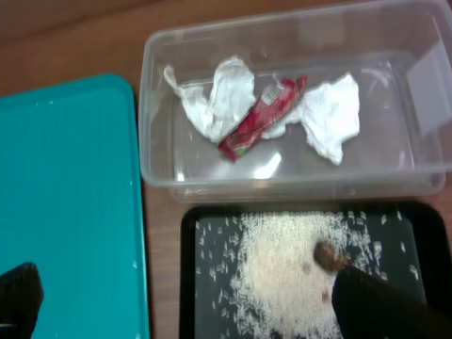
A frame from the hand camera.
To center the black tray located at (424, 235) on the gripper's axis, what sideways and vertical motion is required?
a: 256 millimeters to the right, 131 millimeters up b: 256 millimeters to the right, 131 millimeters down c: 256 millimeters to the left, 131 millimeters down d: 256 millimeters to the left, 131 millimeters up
b
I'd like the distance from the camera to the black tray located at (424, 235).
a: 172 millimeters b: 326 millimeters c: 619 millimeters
b
